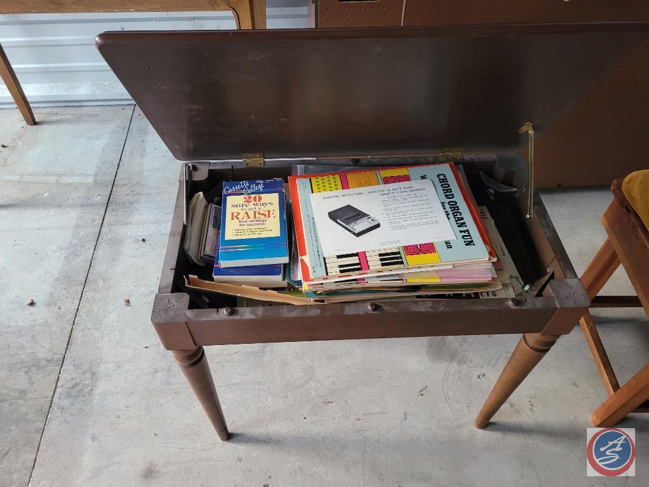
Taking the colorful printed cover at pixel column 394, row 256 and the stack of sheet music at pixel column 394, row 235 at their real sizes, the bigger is the stack of sheet music.
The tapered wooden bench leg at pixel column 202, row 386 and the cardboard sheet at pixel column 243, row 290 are 250 mm apart.
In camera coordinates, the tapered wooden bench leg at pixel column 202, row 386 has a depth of 1113 mm.
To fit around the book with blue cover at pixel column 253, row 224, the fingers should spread 110 mm.
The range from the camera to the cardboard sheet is 969 mm.
